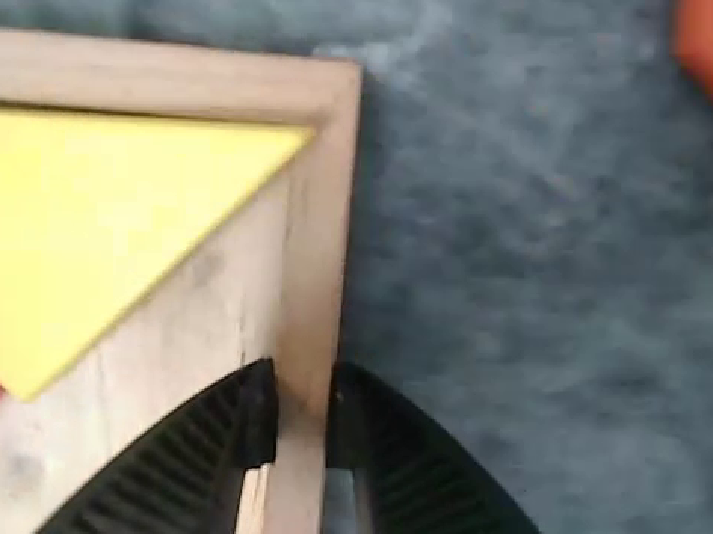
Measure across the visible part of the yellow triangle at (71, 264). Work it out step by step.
True size ≈ 4.4 cm
Endpoints: (65, 369), (80, 112)
Size in the image = √((80 − 65)² + (369 − 112)²) = 257 px
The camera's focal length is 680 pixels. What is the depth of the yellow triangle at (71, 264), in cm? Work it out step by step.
Depth = focal length × true size ÷ size in the image = 680 × 4.4 ÷ 257 = 11.6 cm
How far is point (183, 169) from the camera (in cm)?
10.9
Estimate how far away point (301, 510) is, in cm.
12.4
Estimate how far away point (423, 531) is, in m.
0.09
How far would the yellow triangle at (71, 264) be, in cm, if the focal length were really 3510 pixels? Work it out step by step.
Depth = focal length × true size ÷ size in the image = 3510 × 4.4 ÷ 257 = 60.1 cm
